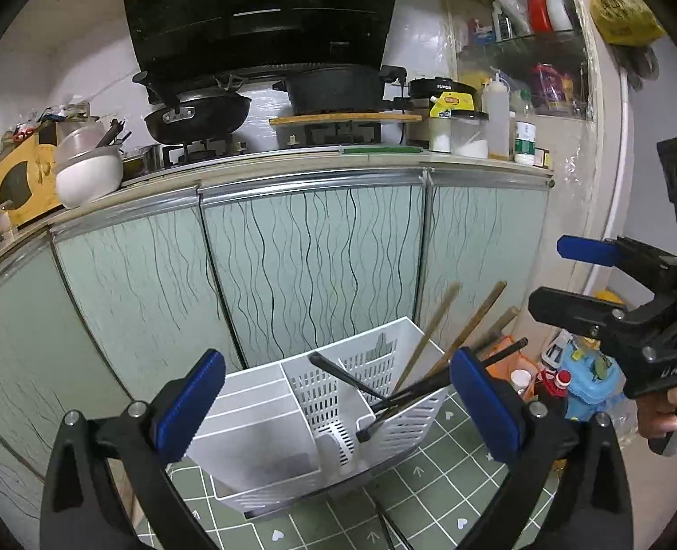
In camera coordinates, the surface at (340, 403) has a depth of 28.0 centimetres.
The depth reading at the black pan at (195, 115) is 51.9 centimetres.
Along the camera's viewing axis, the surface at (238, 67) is 72.0 centimetres out.
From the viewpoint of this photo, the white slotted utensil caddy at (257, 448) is 17.9 centimetres away.
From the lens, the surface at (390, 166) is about 49.7 centimetres away.
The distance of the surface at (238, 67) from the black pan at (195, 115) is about 40.7 centimetres.
